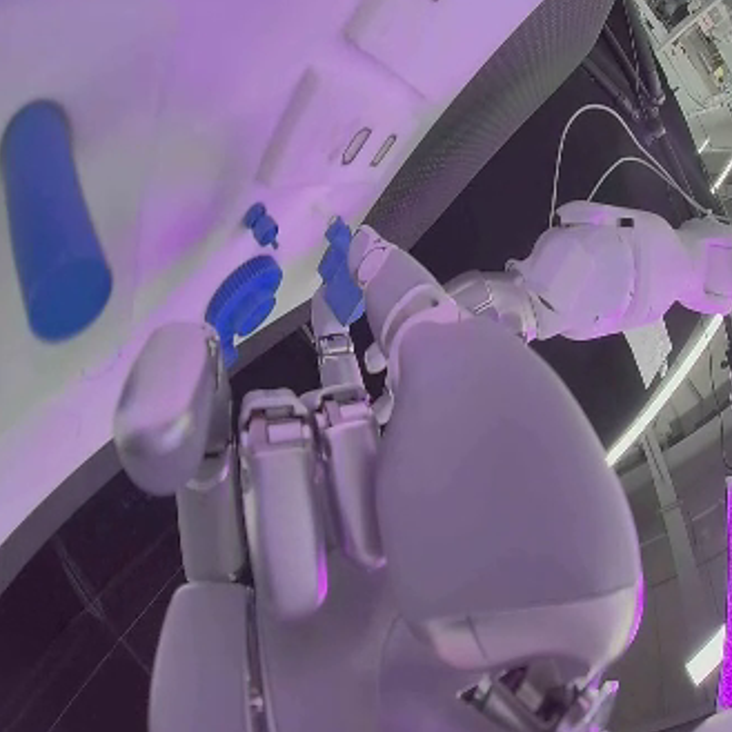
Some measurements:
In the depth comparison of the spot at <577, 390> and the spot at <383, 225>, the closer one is the spot at <383, 225>.
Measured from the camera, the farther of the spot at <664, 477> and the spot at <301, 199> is the spot at <664, 477>.
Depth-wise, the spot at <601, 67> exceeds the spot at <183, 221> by 10.8 inches.
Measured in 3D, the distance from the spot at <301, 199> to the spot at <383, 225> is 9.1 inches.
